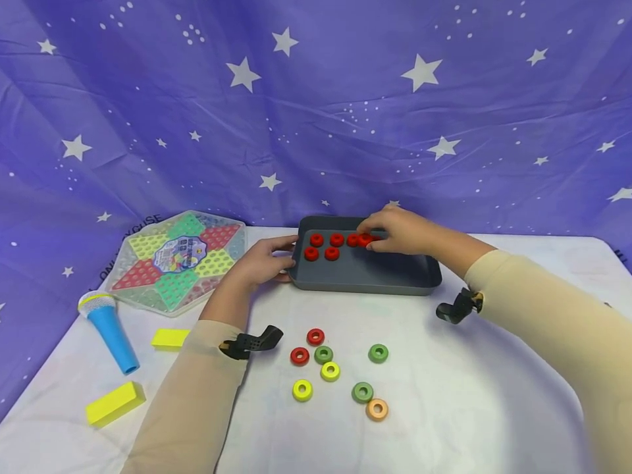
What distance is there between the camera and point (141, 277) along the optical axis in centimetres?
58.2

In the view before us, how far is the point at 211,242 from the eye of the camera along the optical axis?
2.085ft

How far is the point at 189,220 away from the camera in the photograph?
696mm

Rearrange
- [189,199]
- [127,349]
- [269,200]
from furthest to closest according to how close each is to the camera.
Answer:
[189,199] > [269,200] > [127,349]

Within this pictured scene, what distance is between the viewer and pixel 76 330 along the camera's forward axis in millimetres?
517

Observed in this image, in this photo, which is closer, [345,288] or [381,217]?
[381,217]

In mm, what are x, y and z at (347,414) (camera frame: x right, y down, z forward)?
(43, 270, 411)

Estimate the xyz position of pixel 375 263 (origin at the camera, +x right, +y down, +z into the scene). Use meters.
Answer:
(0.116, 0.057, 0.583)

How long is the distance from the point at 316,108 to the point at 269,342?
37.1cm

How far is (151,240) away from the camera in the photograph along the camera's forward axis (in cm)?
64.7

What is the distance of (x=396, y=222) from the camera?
471mm

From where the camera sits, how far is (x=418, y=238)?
44.3 centimetres

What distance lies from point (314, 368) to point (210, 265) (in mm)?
289

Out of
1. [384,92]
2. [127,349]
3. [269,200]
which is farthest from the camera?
[269,200]

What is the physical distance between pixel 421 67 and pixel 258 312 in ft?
1.562

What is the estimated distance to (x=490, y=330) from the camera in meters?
0.478

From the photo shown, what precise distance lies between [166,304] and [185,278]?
0.058 metres

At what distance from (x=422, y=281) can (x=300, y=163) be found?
32.5cm

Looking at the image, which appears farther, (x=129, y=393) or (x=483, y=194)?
(x=483, y=194)

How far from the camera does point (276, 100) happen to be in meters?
0.430

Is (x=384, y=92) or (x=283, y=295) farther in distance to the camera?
(x=283, y=295)

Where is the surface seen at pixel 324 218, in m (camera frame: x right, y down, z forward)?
(0.019, -0.044, 0.653)

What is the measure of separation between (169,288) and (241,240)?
0.170 meters
